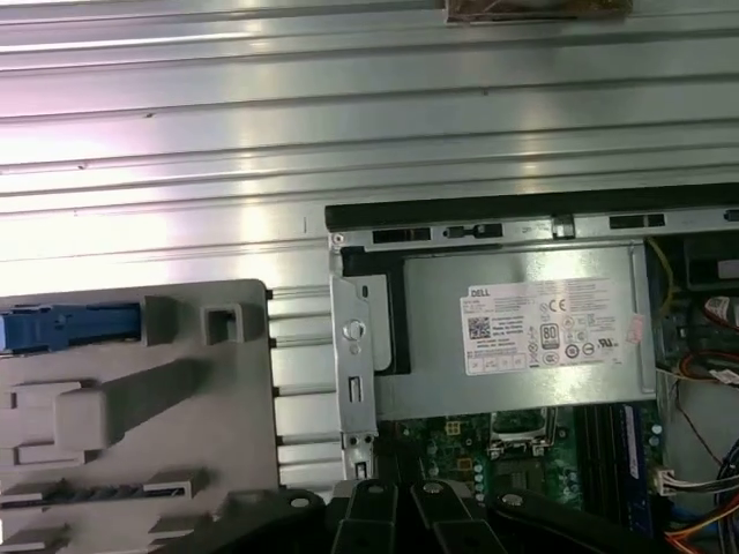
point (51, 410) z-depth	0.358 meters
point (38, 326) z-depth	0.222 meters
point (184, 61) z-depth	0.381 meters
point (531, 458) z-depth	0.360 meters
point (139, 81) z-depth	0.379 meters
point (54, 46) z-depth	0.380 meters
distance camera to point (386, 172)	0.380 meters
